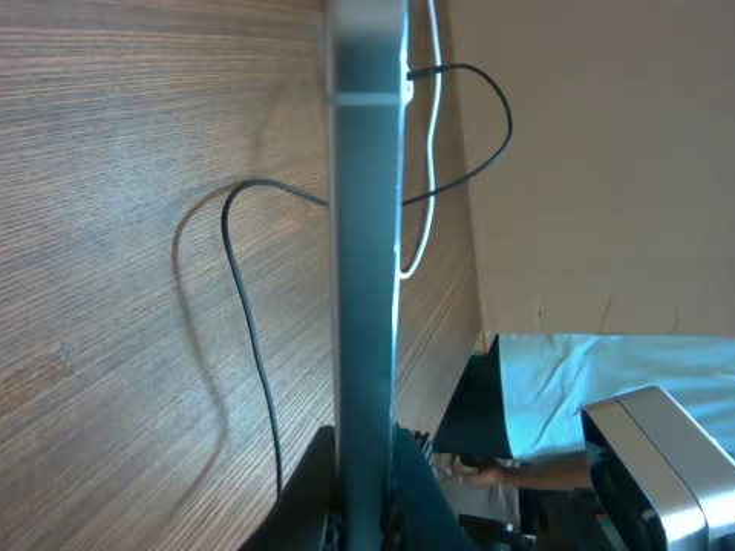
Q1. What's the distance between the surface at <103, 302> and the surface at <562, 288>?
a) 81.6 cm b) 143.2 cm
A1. a

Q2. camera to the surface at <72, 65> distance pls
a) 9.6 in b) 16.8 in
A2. a

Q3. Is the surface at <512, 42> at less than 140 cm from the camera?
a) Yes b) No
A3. a

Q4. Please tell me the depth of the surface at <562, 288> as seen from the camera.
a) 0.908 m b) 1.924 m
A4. a

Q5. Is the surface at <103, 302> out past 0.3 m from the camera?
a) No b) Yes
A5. a

